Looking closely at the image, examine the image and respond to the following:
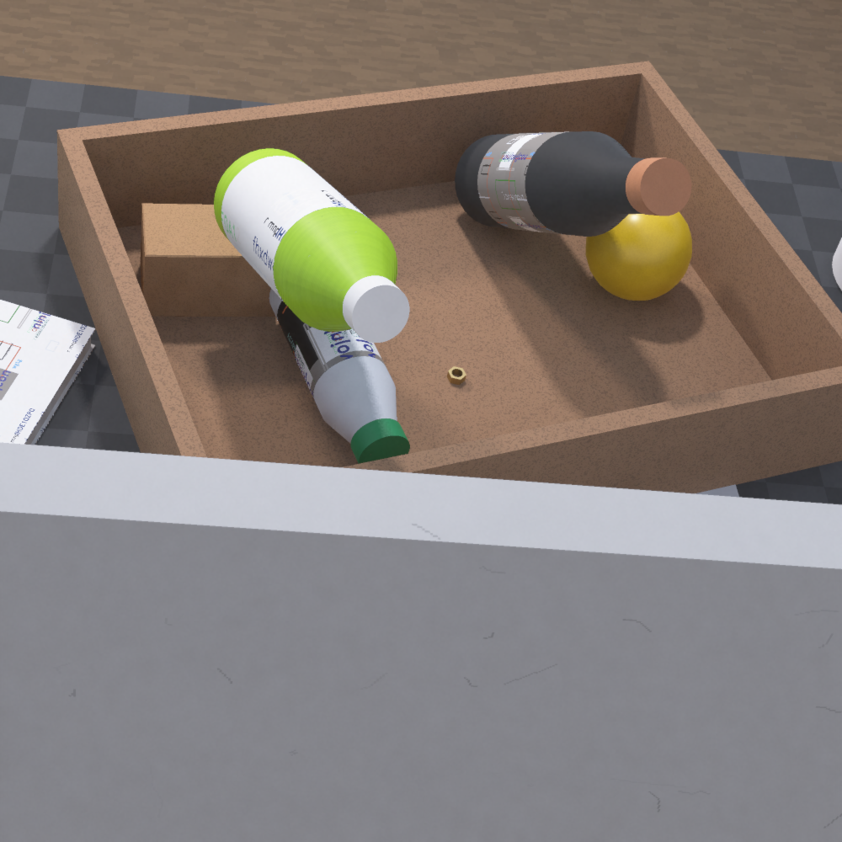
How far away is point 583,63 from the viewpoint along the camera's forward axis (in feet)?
7.59

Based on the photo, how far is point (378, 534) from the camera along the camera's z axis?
36.8 centimetres

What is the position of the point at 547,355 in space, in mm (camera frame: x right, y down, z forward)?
(77, -40, 990)

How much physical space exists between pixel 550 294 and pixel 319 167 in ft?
0.55

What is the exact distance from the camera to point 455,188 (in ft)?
3.44

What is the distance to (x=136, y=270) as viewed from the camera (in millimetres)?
986

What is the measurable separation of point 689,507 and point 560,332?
622mm

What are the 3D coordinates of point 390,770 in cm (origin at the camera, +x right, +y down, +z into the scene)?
(-0.8, 9.6, 44.4)

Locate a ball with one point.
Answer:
[641, 256]

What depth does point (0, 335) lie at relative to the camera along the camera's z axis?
0.92 meters

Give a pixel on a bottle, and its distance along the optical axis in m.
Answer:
(565, 183), 0.907 m

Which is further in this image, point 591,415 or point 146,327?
point 591,415

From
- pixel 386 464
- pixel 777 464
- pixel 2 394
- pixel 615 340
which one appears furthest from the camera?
pixel 615 340

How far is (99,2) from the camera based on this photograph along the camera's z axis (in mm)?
2237

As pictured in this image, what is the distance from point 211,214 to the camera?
958 millimetres

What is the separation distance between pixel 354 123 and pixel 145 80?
1.19 m

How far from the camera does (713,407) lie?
2.877ft

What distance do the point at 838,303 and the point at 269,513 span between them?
2.534ft

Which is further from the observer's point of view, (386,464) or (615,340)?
(615,340)
